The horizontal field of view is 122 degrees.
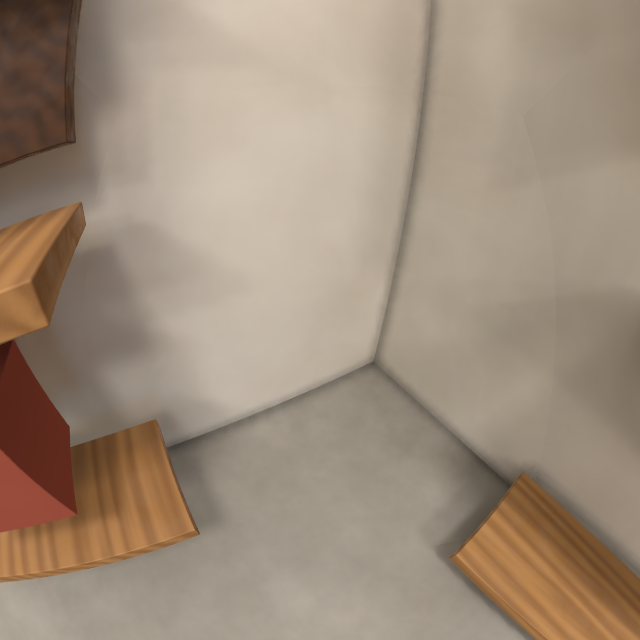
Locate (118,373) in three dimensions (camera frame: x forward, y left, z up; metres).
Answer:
(0.489, 0.394, -0.105)

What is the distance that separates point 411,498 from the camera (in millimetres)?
607

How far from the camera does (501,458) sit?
0.63m

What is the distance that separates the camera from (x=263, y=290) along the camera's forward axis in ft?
1.96

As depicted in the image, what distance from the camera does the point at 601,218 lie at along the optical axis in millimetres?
329

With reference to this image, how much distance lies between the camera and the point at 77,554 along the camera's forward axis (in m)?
0.23

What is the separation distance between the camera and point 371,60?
16.89 inches

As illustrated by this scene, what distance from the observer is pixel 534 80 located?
12.71 inches

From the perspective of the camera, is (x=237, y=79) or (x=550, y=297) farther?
(x=550, y=297)

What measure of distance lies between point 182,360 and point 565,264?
2.529 ft

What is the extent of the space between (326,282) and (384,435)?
1.434 feet

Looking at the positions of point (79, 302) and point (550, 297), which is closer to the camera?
point (79, 302)

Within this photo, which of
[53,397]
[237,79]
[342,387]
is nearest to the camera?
[237,79]

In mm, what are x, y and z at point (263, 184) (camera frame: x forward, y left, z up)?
(476, 98, 234)

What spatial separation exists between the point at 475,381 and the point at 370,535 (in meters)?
0.44

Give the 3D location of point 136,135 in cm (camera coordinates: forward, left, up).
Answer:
(31.5, 26.1, 26.3)

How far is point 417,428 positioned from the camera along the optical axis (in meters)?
0.78

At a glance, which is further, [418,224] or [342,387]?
[342,387]

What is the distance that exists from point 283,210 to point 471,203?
0.39 m

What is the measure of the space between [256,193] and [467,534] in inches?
33.54

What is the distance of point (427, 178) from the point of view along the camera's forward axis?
24.49 inches

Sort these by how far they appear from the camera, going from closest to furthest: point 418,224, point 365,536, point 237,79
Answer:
1. point 237,79
2. point 365,536
3. point 418,224

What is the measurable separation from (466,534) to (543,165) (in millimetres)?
796
